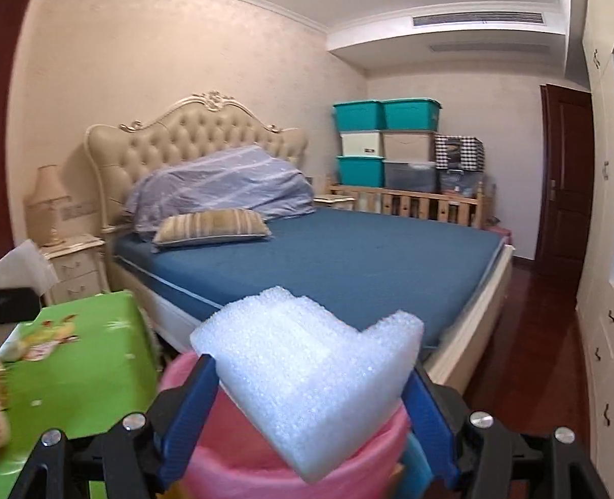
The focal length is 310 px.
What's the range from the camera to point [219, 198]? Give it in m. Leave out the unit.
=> 1.86
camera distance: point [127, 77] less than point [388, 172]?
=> Yes.
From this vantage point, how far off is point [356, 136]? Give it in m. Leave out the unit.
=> 3.33
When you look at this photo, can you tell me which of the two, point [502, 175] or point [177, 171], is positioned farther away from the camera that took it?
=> point [502, 175]
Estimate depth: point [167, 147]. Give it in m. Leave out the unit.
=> 2.05
